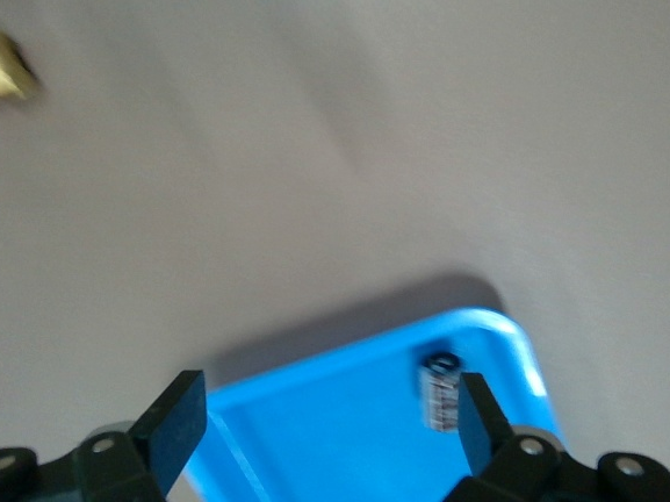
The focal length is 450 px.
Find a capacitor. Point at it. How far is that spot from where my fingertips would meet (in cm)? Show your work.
Where the fingertips would meet: pixel (331, 398), depth ≈ 16.4 cm
Capacitor: pixel (440, 392), depth ≈ 30.0 cm
Ahead = object depth − fingertip depth = 30.0 − 16.4 = 13.6 cm
Right of the fingertips ≈ 6.4 cm
Down from the fingertips ≈ 4.7 cm
Straight-line distance = √(ahead² + right² + down²) = √(13.6² + 6.4² + 4.7²) = 15.7 cm
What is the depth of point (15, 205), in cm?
30.9
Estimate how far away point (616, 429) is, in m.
0.337
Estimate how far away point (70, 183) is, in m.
0.302
